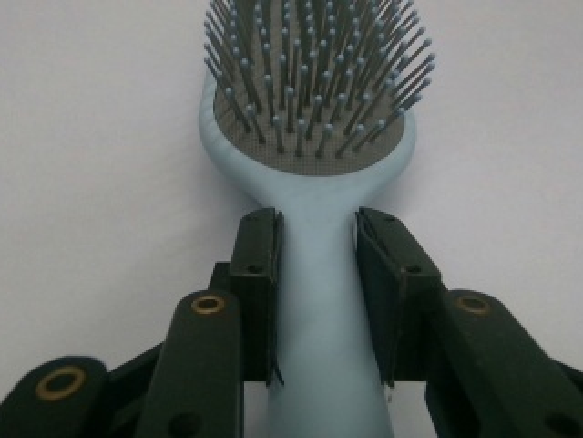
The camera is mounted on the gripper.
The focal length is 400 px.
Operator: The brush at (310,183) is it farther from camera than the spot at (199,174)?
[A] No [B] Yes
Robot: A
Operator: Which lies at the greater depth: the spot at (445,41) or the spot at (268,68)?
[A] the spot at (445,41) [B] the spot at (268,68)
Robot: A
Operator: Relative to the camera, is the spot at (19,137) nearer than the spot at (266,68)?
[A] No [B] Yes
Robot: A
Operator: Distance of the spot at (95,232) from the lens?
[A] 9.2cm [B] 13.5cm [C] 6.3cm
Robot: B
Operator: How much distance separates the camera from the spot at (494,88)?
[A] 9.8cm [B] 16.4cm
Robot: B
